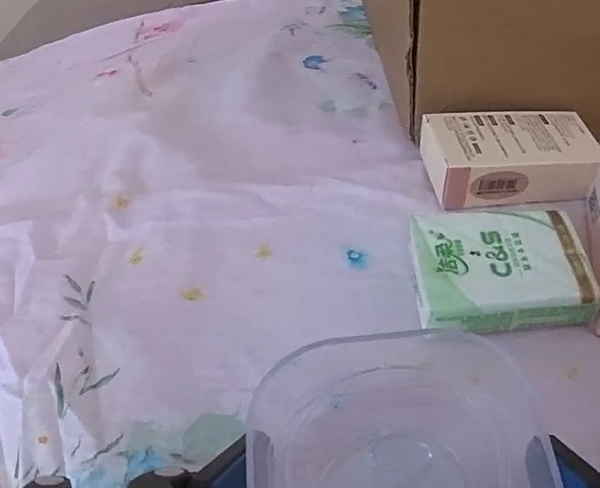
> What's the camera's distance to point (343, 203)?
Looking through the camera, point (343, 203) is about 239 mm away.
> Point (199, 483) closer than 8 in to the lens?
yes
